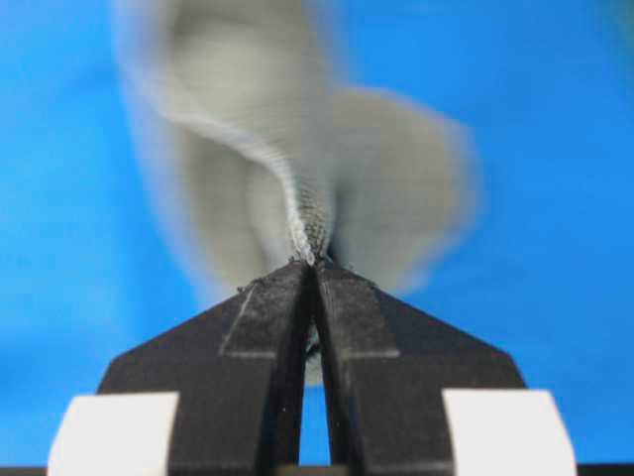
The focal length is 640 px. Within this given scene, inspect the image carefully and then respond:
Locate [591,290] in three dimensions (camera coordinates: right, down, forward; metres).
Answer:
(0.214, 0.033, 0.493)

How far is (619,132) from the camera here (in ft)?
1.77

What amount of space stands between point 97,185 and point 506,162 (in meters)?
0.33

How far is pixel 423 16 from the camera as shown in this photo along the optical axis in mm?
577

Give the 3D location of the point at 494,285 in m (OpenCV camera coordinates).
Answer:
(0.139, 0.029, 0.492)

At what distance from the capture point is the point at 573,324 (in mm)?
484

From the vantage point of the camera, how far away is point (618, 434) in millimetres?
457

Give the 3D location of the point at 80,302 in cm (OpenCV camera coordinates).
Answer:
(-17.4, 4.2, 48.3)

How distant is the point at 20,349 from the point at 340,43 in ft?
1.18

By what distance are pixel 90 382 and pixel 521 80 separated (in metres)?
0.43

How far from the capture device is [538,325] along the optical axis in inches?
19.03

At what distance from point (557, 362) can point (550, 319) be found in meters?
0.03

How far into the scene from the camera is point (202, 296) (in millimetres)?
483

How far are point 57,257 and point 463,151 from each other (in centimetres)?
33.1

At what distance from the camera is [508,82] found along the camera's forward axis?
55.5 cm

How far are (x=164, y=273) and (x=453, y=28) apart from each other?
33.1 cm

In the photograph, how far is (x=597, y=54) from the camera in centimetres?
56.7

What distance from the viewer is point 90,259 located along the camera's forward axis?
49.4cm
